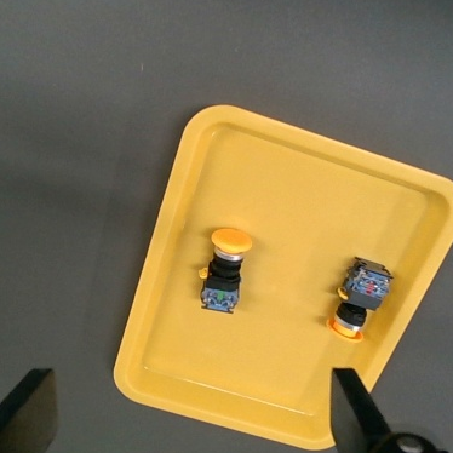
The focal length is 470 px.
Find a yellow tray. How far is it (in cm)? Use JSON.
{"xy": [321, 202], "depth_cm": 45.0}
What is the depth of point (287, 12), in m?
0.395
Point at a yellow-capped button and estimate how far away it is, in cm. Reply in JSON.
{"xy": [231, 241], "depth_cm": 43.4}
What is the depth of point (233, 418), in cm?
51.8
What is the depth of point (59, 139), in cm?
44.2
